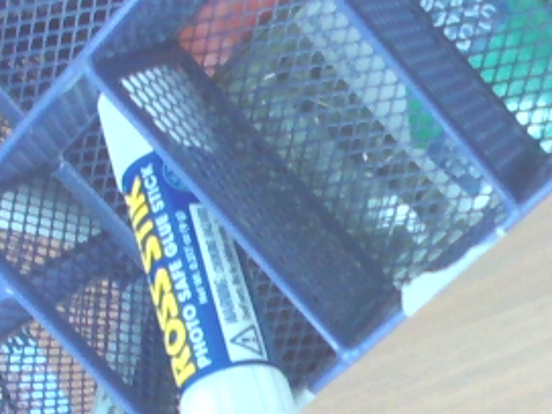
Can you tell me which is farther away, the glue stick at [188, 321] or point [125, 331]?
Point [125, 331]

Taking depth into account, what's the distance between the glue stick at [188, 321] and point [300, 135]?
55 mm

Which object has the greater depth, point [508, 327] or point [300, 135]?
Point [508, 327]

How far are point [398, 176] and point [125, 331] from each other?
66 mm

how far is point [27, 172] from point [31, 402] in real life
50 mm

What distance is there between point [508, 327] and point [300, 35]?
110 mm

